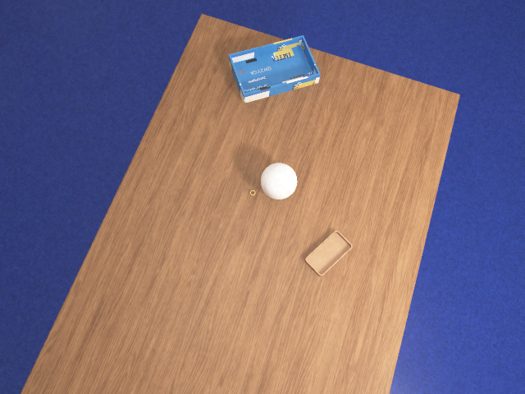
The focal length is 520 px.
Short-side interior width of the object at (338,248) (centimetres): 3.9
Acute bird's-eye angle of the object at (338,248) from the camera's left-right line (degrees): 43
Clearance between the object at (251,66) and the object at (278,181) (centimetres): 15.9
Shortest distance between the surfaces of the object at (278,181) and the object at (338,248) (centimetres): 10.2
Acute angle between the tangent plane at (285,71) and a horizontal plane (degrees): 0
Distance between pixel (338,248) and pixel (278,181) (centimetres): 16.5
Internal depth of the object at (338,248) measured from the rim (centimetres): 0.8
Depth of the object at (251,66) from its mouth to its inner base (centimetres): 2.8
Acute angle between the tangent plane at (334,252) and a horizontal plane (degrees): 0
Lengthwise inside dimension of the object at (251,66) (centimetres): 15.4
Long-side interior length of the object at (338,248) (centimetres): 7.9
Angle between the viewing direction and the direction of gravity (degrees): 20
